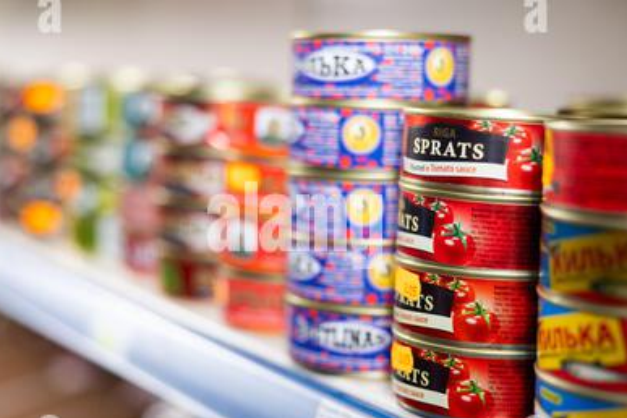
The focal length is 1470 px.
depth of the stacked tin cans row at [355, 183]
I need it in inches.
33.0 in

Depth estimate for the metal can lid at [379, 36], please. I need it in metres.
0.815 m

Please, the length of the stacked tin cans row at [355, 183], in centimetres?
19.4 cm

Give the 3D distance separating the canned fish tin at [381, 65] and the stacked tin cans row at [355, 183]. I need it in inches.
2.7 in

